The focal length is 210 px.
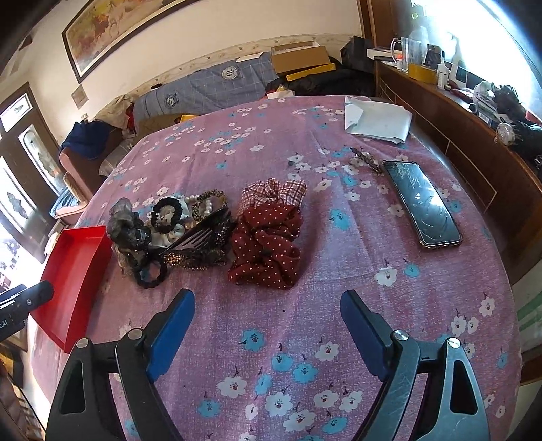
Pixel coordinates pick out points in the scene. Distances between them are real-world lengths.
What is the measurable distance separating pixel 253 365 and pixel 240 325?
0.04 metres

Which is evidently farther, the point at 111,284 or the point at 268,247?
the point at 111,284

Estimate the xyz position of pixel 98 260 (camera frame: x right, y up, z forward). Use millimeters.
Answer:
(-281, -43, 258)

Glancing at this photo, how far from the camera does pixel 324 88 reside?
944mm

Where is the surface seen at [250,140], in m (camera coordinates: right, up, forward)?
(-0.038, 0.197, 0.408)

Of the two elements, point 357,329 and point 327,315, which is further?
point 327,315

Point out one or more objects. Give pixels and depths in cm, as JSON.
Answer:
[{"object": "checked scrunchie", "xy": [271, 192], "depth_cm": 25.4}, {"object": "dark red dotted scrunchie", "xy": [268, 244], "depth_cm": 19.9}, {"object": "dark hair comb", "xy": [197, 235], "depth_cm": 23.1}, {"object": "small hair clip", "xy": [368, 159], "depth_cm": 29.0}, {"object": "phone", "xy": [423, 204], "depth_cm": 21.8}, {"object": "pink floral cloth", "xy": [305, 305], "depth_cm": 19.0}]

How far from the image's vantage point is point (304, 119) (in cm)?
42.3

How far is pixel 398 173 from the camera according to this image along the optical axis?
25.8 centimetres

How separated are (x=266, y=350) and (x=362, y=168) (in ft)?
0.94

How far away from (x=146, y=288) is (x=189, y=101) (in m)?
1.68

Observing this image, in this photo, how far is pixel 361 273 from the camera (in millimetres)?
196

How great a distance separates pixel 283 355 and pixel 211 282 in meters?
0.11

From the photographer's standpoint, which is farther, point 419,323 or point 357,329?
point 419,323

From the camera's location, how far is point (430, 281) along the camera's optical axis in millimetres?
169

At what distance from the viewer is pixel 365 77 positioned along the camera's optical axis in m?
0.90

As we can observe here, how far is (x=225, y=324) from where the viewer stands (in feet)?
0.63

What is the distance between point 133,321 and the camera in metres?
0.21
